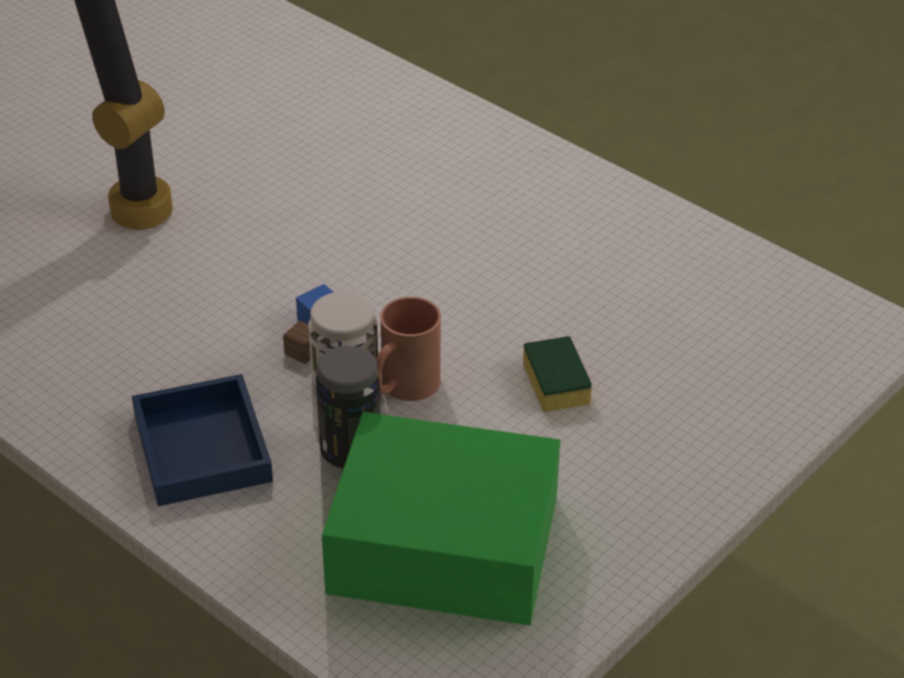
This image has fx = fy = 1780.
How far is the sponge at (556, 374) from me, looking through this camera?
Approx. 2.02 m
In this photo, does the mug at (410, 348) lie less than 1.2 m from the point the shot was taken from?
No
does the tray at (201, 440) sit further than 1 m away from the lens
Yes
Would you say the cube at (298, 343) lies more than 3 m from where the camera is?
No
How much more distant than the spot at (692, 380) is the spot at (897, 536)?
Approx. 0.66 m
What is the distance between the camera and the spot at (462, 443)?
Approx. 1.85 m
